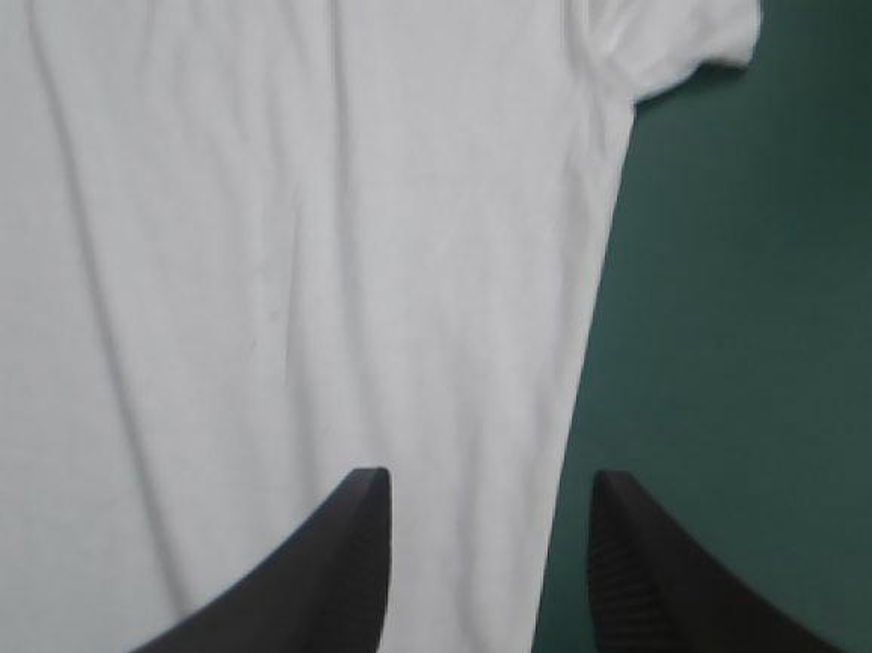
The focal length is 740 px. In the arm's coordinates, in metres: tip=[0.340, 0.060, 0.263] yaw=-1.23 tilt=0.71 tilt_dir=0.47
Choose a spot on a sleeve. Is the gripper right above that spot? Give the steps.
Sleeve: at (649, 44)
Where the gripper would land: (528, 563)
Offset right in the picture: about 0.060 m
Offset up in the picture: about 0.246 m
Picture right, in the arm's axes = (cos(yaw), sin(yaw)) = (cos(-1.23), sin(-1.23)) = (0.334, -0.942)
Picture up, in the arm's axes = (-sin(yaw), cos(yaw)) = (0.942, 0.334)
Move = offset right * picture right + offset up * picture up = 0.060 * (0.334, -0.942) + 0.246 * (0.942, 0.334) = (0.252, 0.026) m
Goal = tip + move = (0.340, 0.060) + (0.252, 0.026) = (0.592, 0.086) m
Length of the move = sqrt(0.252^2 + 0.026^2) = 0.253 m
Lined up (within 0.02 m)? 0.253 >= 0.02, so no
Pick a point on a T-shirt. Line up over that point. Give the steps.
T-shirt: at (303, 229)
Where the gripper would land: (528, 563)
Offset right in the picture: about -0.106 m
Offset up in the picture: about 0.149 m
Picture right, in the arm's axes = (cos(yaw), sin(yaw)) = (cos(-1.23), sin(-1.23)) = (0.334, -0.942)
Picture up, in the arm's axes = (-sin(yaw), cos(yaw)) = (0.942, 0.334)
Move = offset right * picture right + offset up * picture up = -0.106 * (0.334, -0.942) + 0.149 * (0.942, 0.334) = (0.105, 0.150) m
Goal = tip + move = (0.340, 0.060) + (0.105, 0.150) = (0.445, 0.210) m
Length of the move = sqrt(0.105^2 + 0.150^2) = 0.183 m
Lined up already (within 0.02 m)? 0.183 >= 0.02, so no
